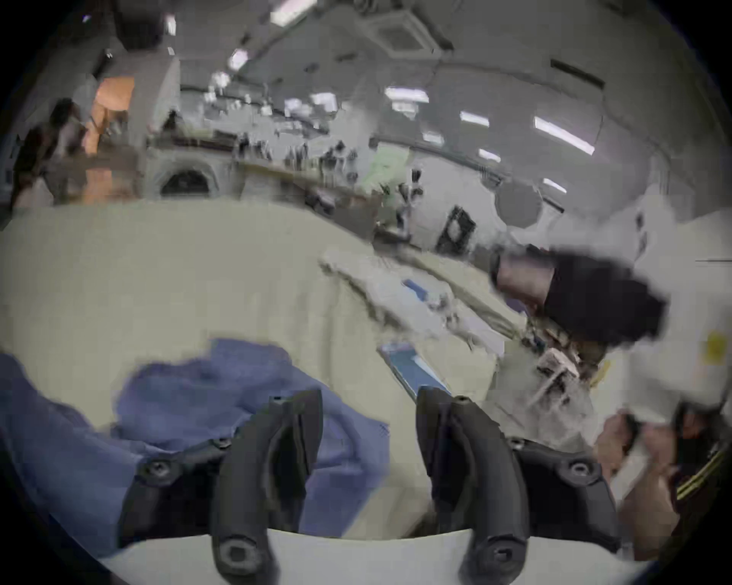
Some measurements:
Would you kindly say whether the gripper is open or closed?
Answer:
The gripper is open.
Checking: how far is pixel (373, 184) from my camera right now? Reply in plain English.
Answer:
The depth is 4948 mm.
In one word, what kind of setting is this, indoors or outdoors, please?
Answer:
Indoors
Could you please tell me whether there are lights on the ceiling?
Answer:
Yes, there are several lights on the ceiling.
